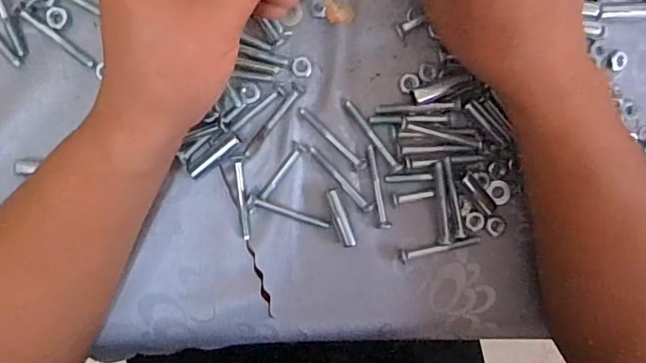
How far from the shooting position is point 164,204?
346 millimetres

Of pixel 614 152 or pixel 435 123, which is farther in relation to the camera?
pixel 435 123

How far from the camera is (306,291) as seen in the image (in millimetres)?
357

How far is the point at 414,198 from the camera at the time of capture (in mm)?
355

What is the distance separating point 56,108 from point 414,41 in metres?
0.234

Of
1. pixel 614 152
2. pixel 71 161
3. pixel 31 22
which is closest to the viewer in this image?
pixel 71 161

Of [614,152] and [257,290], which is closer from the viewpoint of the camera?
[614,152]

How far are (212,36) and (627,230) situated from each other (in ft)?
0.807

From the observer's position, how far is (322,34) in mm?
344

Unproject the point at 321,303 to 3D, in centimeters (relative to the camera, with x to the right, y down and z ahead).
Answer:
(-0.1, 8.3, 36.0)

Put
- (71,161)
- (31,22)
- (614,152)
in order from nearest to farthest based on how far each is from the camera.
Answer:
1. (71,161)
2. (614,152)
3. (31,22)

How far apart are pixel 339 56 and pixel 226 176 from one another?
10.8 centimetres

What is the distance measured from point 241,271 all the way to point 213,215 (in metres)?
0.041

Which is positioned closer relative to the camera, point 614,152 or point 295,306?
point 614,152

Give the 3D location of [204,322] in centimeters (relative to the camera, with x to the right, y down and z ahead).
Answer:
(-7.9, 9.4, 35.1)

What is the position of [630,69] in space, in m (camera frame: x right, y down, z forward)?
(0.210, -0.077, 0.362)

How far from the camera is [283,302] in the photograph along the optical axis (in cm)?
35.4

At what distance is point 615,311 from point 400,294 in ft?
0.424

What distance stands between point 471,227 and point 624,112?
131mm

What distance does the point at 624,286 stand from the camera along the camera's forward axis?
30.2 centimetres

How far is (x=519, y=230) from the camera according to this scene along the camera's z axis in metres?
0.364

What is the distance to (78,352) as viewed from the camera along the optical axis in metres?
0.320

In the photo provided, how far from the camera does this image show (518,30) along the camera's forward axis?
10.84 inches
